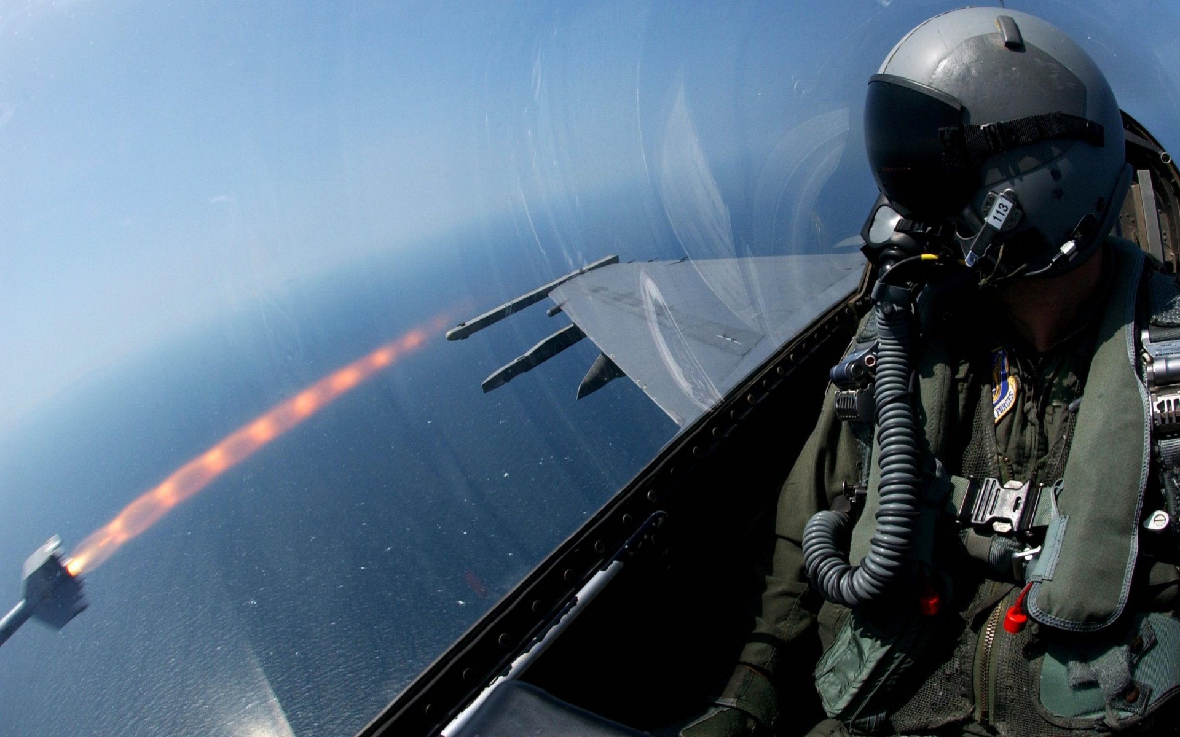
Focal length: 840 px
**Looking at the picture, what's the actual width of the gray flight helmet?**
About 23.4 centimeters

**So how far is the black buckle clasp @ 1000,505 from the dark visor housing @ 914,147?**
About 36.9 centimeters

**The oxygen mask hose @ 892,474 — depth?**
About 87.7 centimeters

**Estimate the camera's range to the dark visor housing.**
About 83.1 centimeters

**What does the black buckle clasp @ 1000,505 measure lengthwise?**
About 7.8 centimeters

